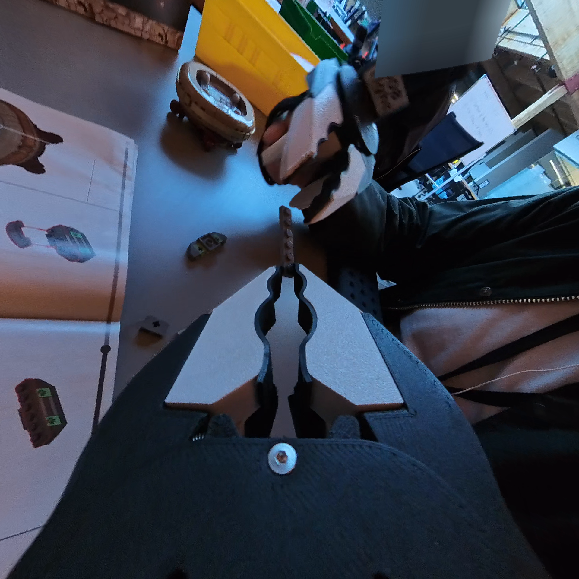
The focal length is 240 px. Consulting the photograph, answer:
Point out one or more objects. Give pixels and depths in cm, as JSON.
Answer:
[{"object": "grey table", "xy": [188, 194], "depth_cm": 25.8}, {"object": "instruction booklet", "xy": [62, 282], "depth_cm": 14.4}, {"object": "thin dark studded plate", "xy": [286, 238], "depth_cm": 15.3}]

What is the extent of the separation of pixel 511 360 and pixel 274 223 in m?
0.31

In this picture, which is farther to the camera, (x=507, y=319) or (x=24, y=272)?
(x=507, y=319)

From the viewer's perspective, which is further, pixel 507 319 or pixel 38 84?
pixel 507 319

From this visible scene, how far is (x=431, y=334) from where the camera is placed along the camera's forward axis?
1.073 ft

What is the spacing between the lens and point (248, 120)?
309 millimetres

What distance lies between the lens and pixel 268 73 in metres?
0.42

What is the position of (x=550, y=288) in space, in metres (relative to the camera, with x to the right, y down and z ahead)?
(0.274, -0.001, 0.255)

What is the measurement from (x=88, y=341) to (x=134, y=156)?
0.19m

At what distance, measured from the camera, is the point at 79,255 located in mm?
155

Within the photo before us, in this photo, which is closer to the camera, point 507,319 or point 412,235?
point 507,319

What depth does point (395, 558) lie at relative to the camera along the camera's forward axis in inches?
1.51

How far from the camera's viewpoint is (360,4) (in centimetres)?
361.3

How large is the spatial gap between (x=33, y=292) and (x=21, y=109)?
6.58 inches

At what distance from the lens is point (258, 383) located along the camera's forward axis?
70 millimetres

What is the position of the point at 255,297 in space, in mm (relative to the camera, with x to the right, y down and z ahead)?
(-15, 4, 105)

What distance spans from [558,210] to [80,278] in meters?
0.47

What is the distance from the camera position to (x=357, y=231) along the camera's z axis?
0.34 metres
